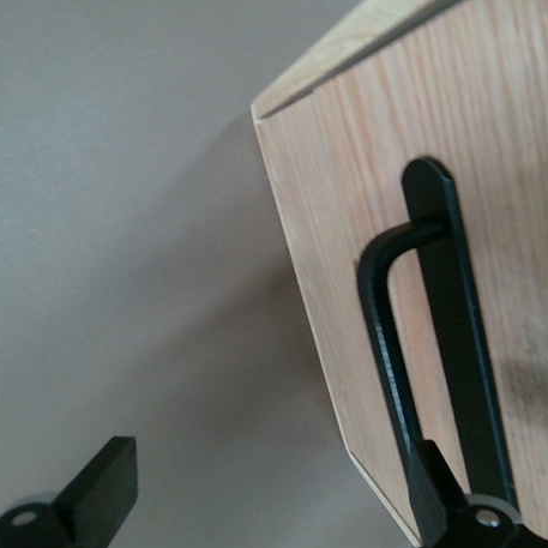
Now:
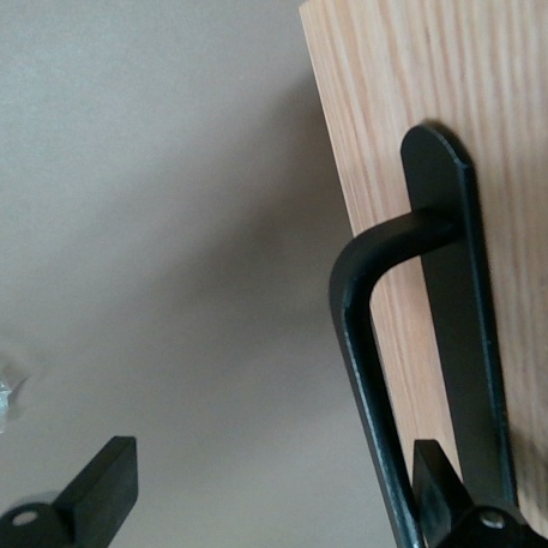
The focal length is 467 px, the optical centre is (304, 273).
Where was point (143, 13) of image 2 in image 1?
[16, 139]
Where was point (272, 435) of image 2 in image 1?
[158, 532]
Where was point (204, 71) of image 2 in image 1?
[75, 185]
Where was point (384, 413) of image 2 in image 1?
moved
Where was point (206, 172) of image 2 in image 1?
[79, 273]
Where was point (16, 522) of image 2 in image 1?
on the gripper
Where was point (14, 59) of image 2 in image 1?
out of view
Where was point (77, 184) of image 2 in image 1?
out of view
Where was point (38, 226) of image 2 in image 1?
out of view
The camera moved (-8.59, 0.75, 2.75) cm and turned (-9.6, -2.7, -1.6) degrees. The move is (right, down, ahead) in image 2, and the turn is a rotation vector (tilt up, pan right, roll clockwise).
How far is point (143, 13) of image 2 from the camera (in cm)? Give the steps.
In image 1: (16, 139)
Lens distortion: small
Corrected for the turn = (16, 139) rotated by (9.6, 2.7, 1.6) degrees = (33, 46)
Disparity in x = 33 - 143 = -110 px
Pixels from centre = 33 - 304 = -271 px
Depth = (focal length · move right - pixels from centre · move ahead) / disparity = (467 · (-8.59) - (-271) · 2.75) / (-110) = (-4011.53 - (-745.25)) / (-110) = -3266.28 / (-110) = 29.7 cm
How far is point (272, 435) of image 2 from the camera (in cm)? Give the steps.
In image 1: (158, 532)
Lens distortion: small
Corrected for the turn = (158, 532) rotated by (9.6, 2.7, 1.6) degrees = (186, 432)
Disparity in x = 186 - 272 = -86 px
Pixels from centre = 186 - 304 = -118 px
Depth = (focal length · move right - pixels from centre · move ahead) / disparity = (467 · (-8.59) - (-118) · 2.75) / (-86) = (-4011.53 - (-324.5)) / (-86) = -3687.03 / (-86) = 42.9 cm
